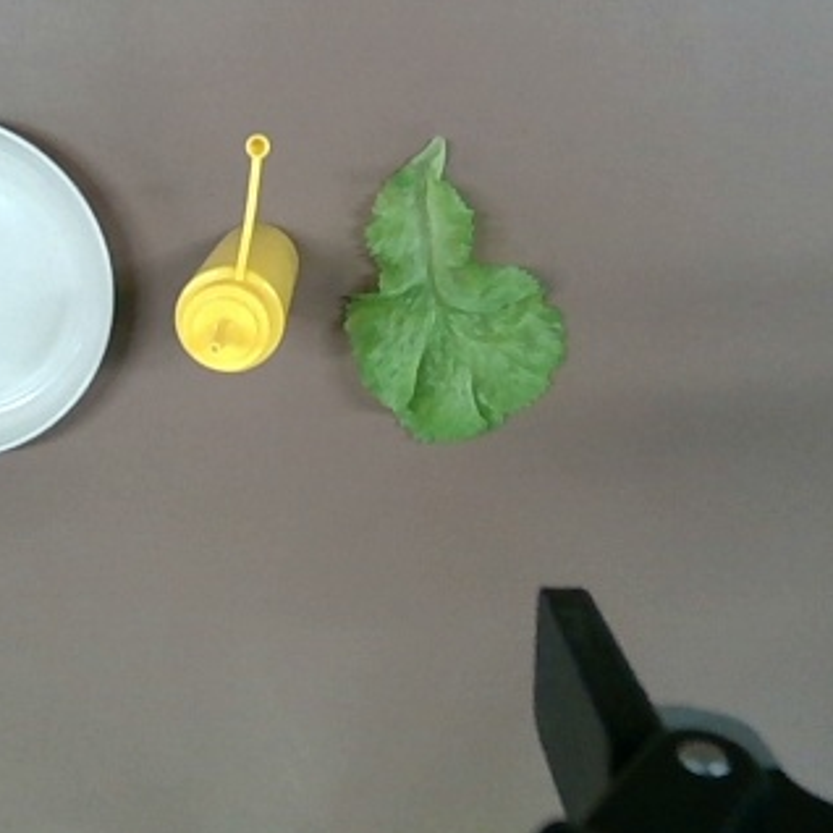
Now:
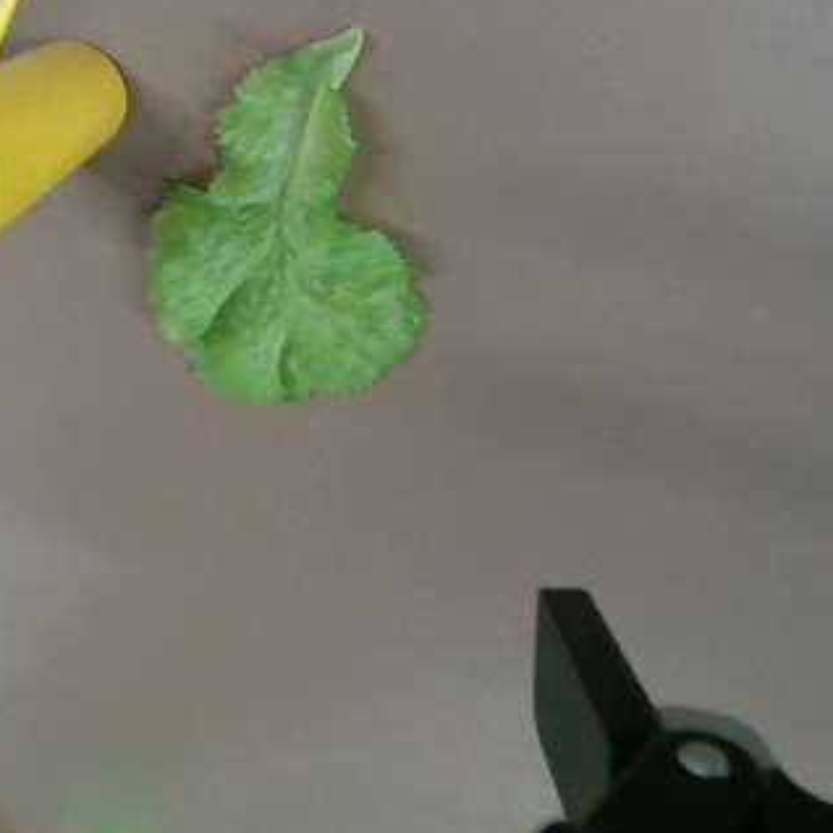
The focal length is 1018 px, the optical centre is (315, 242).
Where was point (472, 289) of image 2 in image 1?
[589, 289]
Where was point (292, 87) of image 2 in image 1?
[408, 196]
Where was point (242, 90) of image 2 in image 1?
[376, 209]
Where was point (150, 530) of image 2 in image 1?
[422, 585]
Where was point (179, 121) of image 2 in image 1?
[336, 253]
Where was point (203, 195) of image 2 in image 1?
[376, 294]
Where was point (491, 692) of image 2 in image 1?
[741, 615]
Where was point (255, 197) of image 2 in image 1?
[412, 281]
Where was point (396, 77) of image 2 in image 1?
[476, 160]
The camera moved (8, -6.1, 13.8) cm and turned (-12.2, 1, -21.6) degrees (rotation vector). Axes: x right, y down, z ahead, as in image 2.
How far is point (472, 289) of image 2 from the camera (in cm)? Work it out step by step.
In image 1: (589, 289)
Lens distortion: small
With the camera's turn undone = (589, 289) rotated by (12.2, -1, 21.6) degrees = (575, 171)
Disparity in y = 171 - 289 = -118 px
Pixels from centre = 171 - 242 = -71 px
Depth = (focal length * move down - pixels from centre * move ahead) / disparity = (1018 * (-6.1) - (-71) * 13.8) / (-118) = (-6209.8 - (-979.8)) / (-118) = -5230 / (-118) = 44.3 cm
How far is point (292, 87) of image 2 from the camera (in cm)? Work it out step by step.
In image 1: (408, 196)
Lens distortion: small
With the camera's turn undone = (408, 196) rotated by (12.2, -1, 21.6) degrees = (445, 15)
Disparity in x = 445 - 292 = 153 px
Pixels from centre = 445 - 315 = 130 px
Depth = (focal length * move right - pixels from centre * move ahead) / disparity = (1018 * 8 - 130 * 13.8) / 153 = (8144 - 1794) / 153 = 6350 / 153 = 41.5 cm
